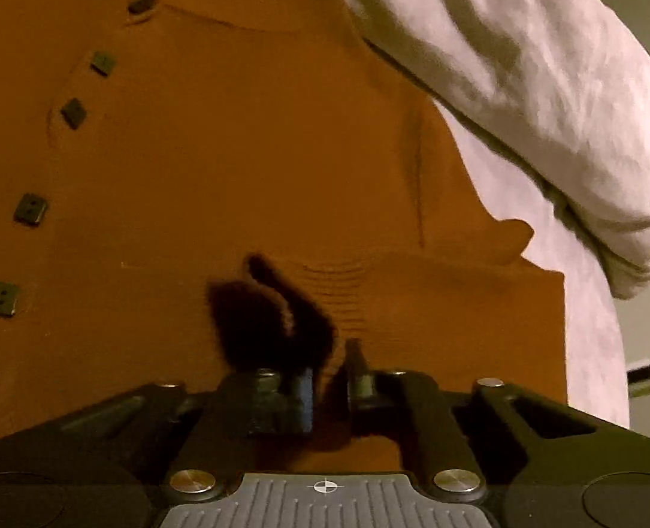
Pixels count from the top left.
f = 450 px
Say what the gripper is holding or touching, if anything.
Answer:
The gripper's fingers are at the ribbed edge of a rust-orange knit garment, though it isn't clear whether they are gripping it.
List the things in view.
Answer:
Rust-orange knit garment, dark square buttons, pale fabric, gripper
Going by depth from the camera, is the surface at (525, 409) the nearer one relative to the surface at (582, 24)?
Answer:
yes
From the camera, how far is the surface at (363, 116) (mm)?
Answer:
256 mm
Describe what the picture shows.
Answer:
A rust-orange knit garment with dark square buttons lies partly folded on pale fabric, with a dark two-fingered gripper at the bottom of the view.
What depth does the camera see the rust-orange buttoned cardigan located at (202, 159) at (mm)?
Answer:
171 mm
Could you work out the distance between the surface at (363, 116) and the rust-orange buttoned cardigan located at (202, 159) (mm)?
Answer:
120 mm
